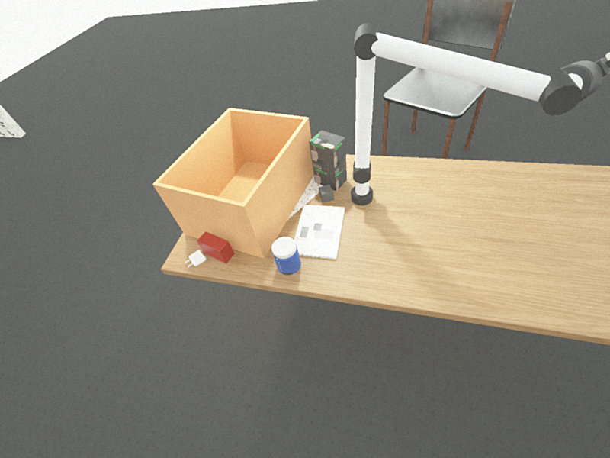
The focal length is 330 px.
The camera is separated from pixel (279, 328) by 1.49 metres.
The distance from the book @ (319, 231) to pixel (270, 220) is 0.16 metres.
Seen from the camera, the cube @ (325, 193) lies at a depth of 1.05 metres.
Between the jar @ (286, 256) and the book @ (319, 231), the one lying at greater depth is the book.
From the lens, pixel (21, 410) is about 1.41 metres away.
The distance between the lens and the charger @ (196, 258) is 0.98 metres.
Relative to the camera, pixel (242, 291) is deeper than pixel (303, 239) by 0.67 metres.
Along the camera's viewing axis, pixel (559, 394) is 1.19 metres out.
